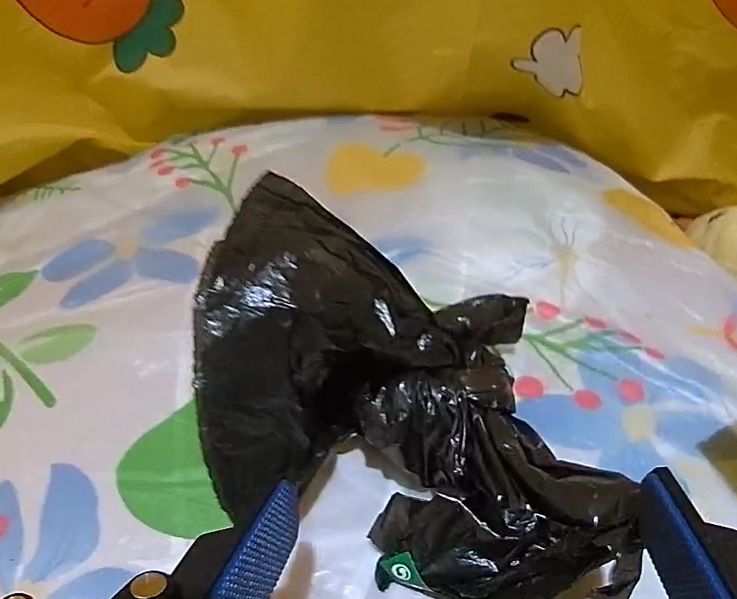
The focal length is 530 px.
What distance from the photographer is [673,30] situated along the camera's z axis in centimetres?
37.5

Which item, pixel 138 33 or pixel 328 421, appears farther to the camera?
pixel 138 33

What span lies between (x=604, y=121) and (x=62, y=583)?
0.45m

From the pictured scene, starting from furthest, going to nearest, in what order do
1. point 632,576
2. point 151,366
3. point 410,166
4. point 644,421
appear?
point 410,166, point 151,366, point 644,421, point 632,576

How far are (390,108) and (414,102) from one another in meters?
0.02

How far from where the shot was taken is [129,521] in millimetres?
154

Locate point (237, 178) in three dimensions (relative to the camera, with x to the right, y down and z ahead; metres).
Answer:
(-0.085, -0.077, 0.322)

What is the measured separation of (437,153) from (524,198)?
2.76 inches

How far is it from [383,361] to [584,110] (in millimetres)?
310

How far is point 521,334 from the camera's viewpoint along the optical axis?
227 millimetres

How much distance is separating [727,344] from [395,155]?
0.23 m

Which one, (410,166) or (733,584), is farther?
(410,166)

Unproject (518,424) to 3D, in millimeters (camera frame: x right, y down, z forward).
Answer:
(47, 39, 157)

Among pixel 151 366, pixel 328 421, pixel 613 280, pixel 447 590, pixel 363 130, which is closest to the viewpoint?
pixel 447 590

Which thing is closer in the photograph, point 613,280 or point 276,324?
point 276,324

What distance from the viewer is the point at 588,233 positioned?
11.16 inches

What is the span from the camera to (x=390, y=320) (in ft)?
0.51

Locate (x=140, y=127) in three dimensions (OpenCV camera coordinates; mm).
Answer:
(-182, -134, 370)

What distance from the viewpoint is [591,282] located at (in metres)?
0.26

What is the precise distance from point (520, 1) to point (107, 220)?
29.1cm

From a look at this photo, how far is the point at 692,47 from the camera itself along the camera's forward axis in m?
0.39

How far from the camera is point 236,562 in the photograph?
0.08m

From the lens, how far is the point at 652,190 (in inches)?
18.08
